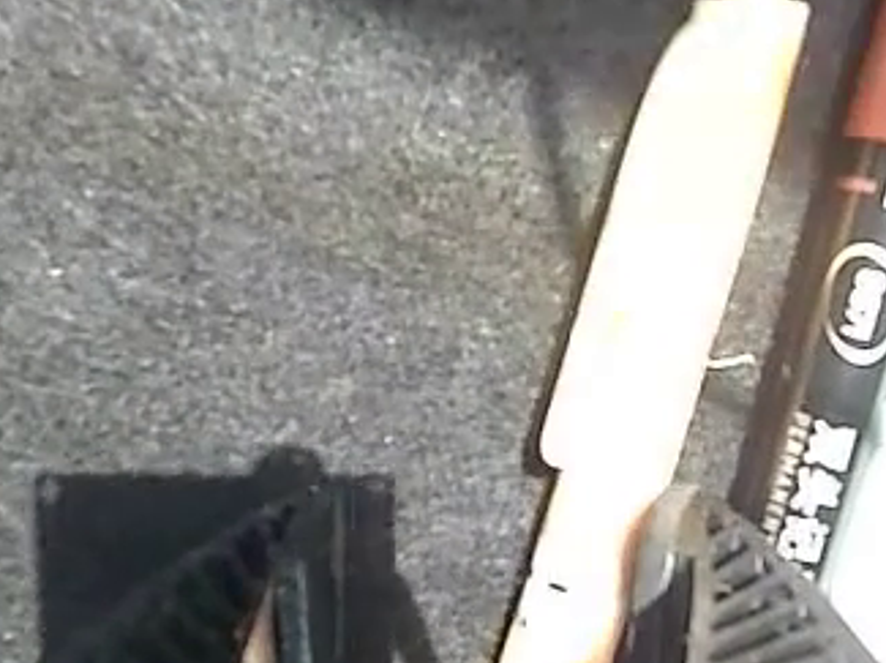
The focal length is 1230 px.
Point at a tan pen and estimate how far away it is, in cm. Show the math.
Position in the image: (682, 203)
Edges: (544, 428), (675, 467)
Apparent span = sqrt((675 - 544)^2 + (467 - 428)^2) = 137 px
Actual span ≈ 1.4 cm
Depth = focal length * actual span / apparent span = 1230 * 1.4 / 137 = 12.6 cm
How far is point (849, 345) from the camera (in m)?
0.127
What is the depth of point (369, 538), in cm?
13.4
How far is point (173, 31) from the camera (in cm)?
12.6
